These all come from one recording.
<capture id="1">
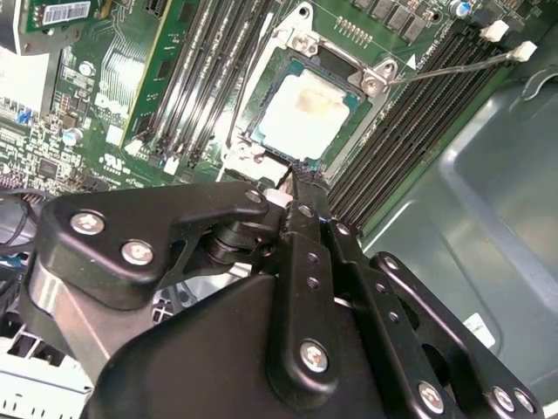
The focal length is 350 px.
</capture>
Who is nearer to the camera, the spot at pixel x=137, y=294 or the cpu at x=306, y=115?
spot at pixel x=137, y=294
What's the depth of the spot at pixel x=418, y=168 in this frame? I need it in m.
0.227
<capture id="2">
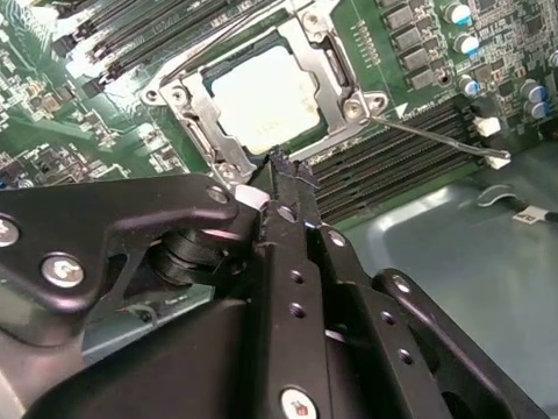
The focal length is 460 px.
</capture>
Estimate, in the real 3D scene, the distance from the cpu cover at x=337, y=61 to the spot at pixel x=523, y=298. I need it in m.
0.126
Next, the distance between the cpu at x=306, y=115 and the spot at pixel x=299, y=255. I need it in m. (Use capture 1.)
0.128
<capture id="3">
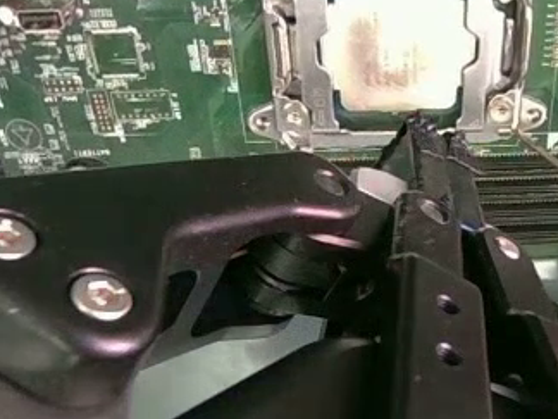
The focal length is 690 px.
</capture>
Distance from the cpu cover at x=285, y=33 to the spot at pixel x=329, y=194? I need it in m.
0.119
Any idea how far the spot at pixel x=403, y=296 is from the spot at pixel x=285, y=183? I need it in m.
0.027
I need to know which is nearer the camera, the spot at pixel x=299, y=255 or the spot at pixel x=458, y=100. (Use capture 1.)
spot at pixel x=299, y=255
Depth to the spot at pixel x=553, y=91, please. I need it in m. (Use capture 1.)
0.172
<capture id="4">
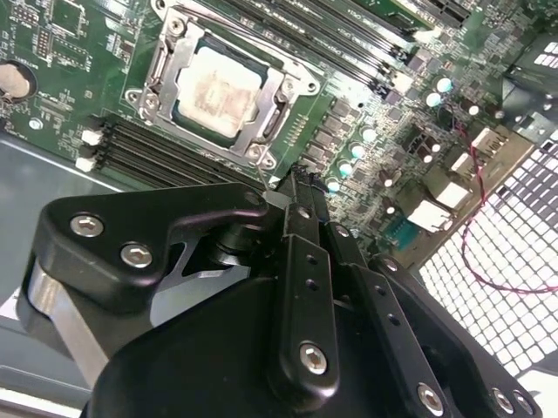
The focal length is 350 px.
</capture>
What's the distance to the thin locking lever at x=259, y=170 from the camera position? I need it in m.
0.233
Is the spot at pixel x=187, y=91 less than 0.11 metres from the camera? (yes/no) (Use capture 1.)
no
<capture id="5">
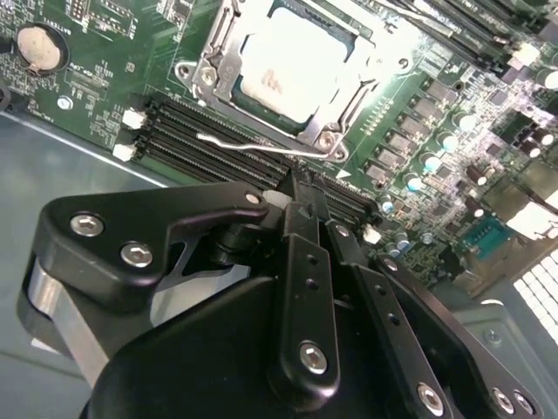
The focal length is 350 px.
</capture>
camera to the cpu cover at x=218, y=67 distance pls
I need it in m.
0.168
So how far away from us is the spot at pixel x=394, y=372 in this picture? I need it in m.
0.068
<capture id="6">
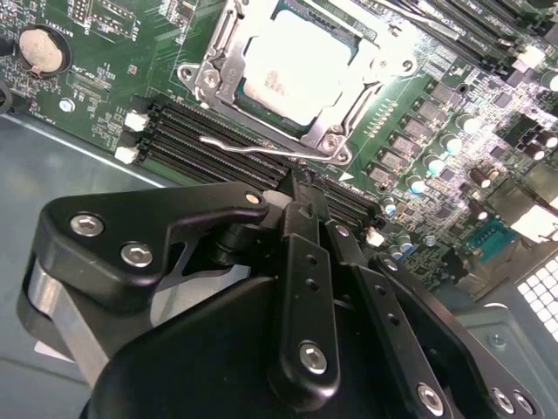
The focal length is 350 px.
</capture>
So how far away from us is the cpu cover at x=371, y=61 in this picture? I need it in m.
0.162
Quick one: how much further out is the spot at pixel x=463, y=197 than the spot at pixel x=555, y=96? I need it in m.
0.032
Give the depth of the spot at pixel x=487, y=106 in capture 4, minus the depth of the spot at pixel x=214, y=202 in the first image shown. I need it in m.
0.104
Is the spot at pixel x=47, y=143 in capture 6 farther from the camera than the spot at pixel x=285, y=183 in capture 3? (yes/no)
yes
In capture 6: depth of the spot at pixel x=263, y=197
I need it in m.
0.115
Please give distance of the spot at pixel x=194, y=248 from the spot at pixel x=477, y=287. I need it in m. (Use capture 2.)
0.145
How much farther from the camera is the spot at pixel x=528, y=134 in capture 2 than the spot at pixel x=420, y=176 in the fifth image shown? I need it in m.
0.042
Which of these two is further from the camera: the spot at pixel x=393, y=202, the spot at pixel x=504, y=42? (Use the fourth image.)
spot at pixel x=393, y=202
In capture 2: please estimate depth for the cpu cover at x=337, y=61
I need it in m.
0.210
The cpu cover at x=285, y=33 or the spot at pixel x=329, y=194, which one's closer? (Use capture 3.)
spot at pixel x=329, y=194
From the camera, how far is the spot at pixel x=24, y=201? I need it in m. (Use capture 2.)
0.075
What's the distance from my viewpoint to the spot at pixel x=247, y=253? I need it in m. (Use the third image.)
0.108
